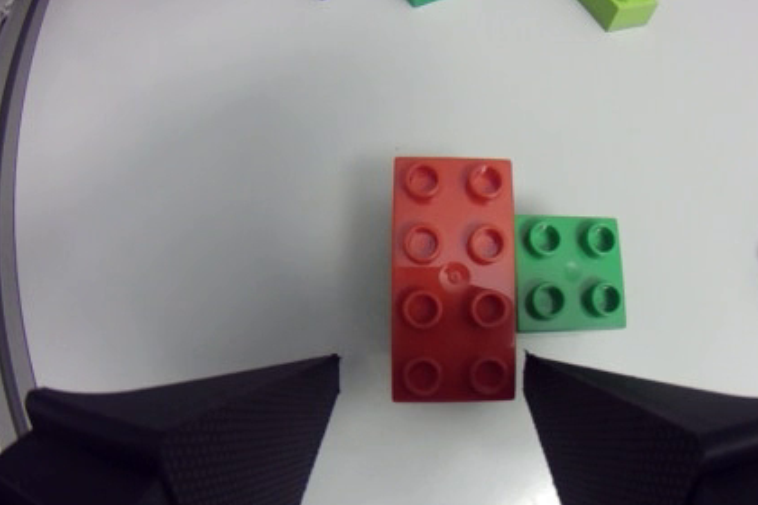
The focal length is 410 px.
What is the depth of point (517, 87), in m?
0.161
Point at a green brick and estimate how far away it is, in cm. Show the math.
Pixel: (574, 269)
Endpoints: (569, 218), (571, 331)
Apparent span = sqrt((571 - 569)^2 + (331 - 218)^2) = 113 px
Physical span ≈ 3.0 cm
Distance from the camera = focal length * physical span / apparent span = 410 * 3.0 / 113 = 10.9 cm
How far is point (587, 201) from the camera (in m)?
0.151
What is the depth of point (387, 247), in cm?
14.4
